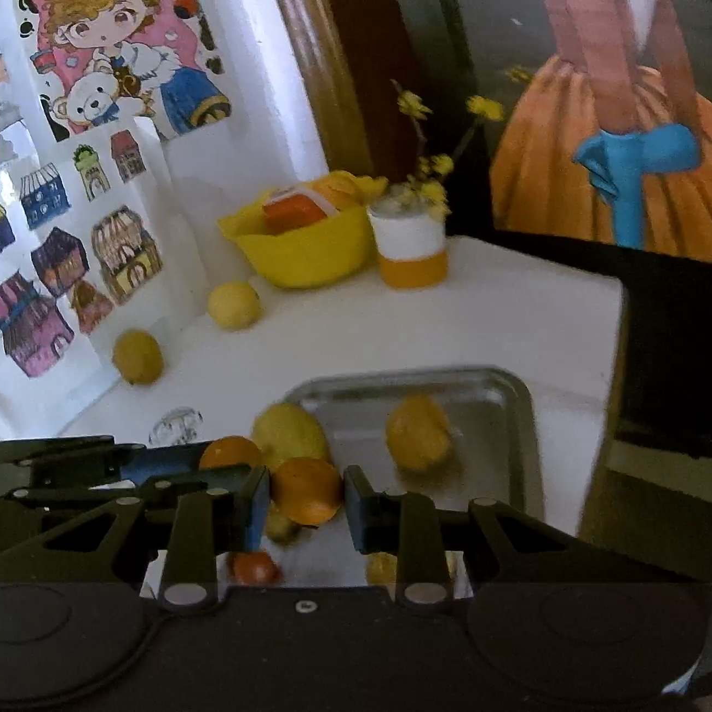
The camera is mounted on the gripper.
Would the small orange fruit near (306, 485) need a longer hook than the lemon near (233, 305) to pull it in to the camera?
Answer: no
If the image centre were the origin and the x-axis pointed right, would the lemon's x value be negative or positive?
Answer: negative
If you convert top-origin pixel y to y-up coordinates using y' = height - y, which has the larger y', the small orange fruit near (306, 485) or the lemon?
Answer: the lemon
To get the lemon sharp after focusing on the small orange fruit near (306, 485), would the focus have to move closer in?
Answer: no
